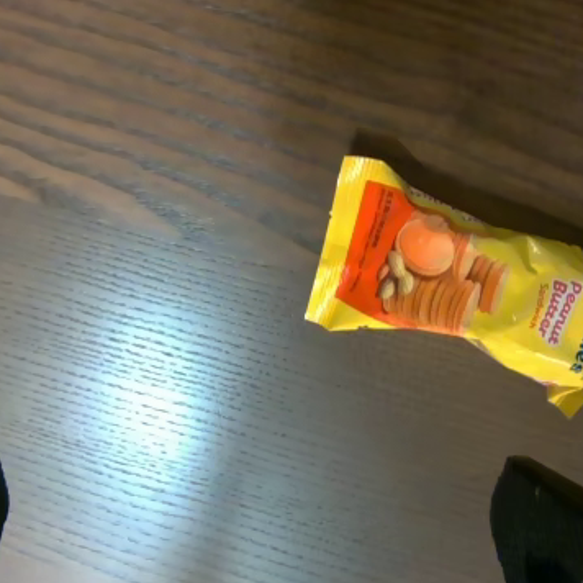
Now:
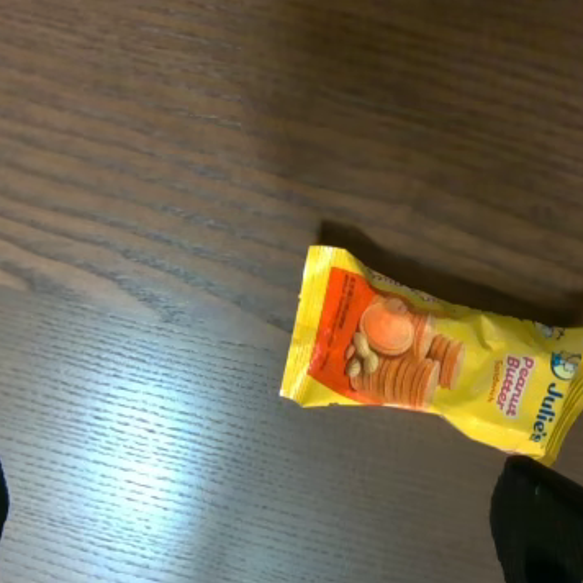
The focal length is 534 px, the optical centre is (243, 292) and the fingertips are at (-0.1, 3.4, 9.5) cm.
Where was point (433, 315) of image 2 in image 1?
[475, 234]
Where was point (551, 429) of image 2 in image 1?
out of view
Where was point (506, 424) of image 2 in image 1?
[547, 353]
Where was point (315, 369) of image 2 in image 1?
[344, 291]
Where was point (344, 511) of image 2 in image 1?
[366, 441]
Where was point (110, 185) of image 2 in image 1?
[128, 89]
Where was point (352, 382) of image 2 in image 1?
[385, 304]
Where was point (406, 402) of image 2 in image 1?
[442, 325]
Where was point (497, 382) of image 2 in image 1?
[540, 307]
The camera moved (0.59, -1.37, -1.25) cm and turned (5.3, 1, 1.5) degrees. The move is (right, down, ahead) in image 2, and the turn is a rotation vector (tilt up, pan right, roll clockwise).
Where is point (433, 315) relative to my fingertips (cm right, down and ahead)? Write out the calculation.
Same point in image 1: (475, 234)
Lens distortion: small
With the camera's turn undone = (475, 234) rotated by (-5.3, -1, -1.5) degrees = (462, 278)
Disparity in y = 278 - 315 = -37 px
Pixels from centre = 278 - 292 = -14 px
Depth = (focal length * move down - pixels from centre * move ahead) / disparity = (534 * (-1.37) - (-14) * (-1.25)) / (-37) = (-731.58 - 17.5) / (-37) = -749.08 / (-37) = 20.2 cm
Right of the camera = (x - centre x) * depth / focal length = (433 - 243) * 20.2 / 534 = 7.2 cm
Down from the camera = (y - centre y) * depth / focal length = (315 - 292) * 20.2 / 534 = 0.9 cm
Offset = (right, down, depth) - fingertips = (7.2, 0.9, 20.2) - (-0.1, 3.4, 9.5) = (7.3, -2.5, 10.7) cm
Would the fingertips close on that exact spot? no
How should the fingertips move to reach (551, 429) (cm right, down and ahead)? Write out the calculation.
Same point in image 1: out of view, so can't triangulate
Estimated depth ~ 20.0 cm
Right of the camera = (x - centre x) * depth / focal length = (551 - 243) * 20.0 / 534 = 11.5 cm
Down from the camera = (y - centre y) * depth / focal length = (429 - 292) * 20.0 / 534 = 5.1 cm
Offset = (right, down, depth) - fingertips = (11.5, 5.1, 20.0) - (-0.1, 3.4, 9.5) = (11.6, 1.7, 10.5) cm
Would the fingertips close on that exact spot? no
